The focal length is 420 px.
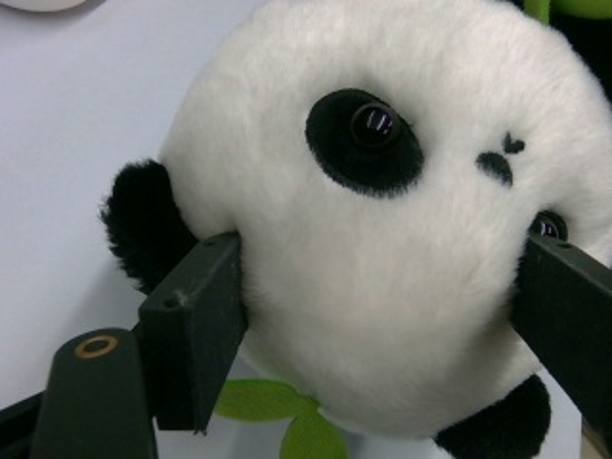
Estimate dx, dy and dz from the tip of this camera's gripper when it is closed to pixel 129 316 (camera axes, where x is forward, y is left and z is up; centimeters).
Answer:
(5.1, 8.7, -2.5)

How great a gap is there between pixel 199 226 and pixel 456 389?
7.2cm

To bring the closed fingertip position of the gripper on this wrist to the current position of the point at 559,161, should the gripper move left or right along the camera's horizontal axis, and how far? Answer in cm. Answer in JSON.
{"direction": "right", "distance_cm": 3.4}

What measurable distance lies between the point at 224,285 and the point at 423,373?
0.157 feet

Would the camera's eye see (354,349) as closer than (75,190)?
Yes

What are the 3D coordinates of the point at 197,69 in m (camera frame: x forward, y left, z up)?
(0.220, 0.055, 0.083)

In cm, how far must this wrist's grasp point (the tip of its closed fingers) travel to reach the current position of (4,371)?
13.5

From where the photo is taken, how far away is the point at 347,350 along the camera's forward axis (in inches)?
3.66

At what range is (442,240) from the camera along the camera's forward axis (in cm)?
8.5

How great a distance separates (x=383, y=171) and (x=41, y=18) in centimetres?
21.9

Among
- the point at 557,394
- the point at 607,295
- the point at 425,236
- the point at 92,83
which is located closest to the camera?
the point at 607,295

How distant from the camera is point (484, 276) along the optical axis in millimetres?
85

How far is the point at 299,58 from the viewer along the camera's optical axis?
9.0cm

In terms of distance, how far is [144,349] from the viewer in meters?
0.067

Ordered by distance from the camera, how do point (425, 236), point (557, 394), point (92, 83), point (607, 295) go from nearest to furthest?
point (607, 295)
point (425, 236)
point (557, 394)
point (92, 83)

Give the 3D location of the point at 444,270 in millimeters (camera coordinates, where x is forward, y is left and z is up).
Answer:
(85, -29, -9)

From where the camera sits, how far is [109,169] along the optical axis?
189 mm

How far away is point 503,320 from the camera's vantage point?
89 millimetres

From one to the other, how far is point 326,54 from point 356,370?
7.0cm

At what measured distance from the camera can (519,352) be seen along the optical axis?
92 millimetres

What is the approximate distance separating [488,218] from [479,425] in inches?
2.16

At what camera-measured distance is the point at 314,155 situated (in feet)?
0.296

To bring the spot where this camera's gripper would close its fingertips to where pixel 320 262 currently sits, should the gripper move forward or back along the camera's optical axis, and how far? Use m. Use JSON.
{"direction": "back", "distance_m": 0.021}

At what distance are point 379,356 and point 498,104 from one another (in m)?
0.059

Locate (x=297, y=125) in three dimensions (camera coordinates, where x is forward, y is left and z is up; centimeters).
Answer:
(9.0, 0.2, 2.2)

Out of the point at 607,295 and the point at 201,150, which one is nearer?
the point at 607,295

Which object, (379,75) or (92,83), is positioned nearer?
(379,75)
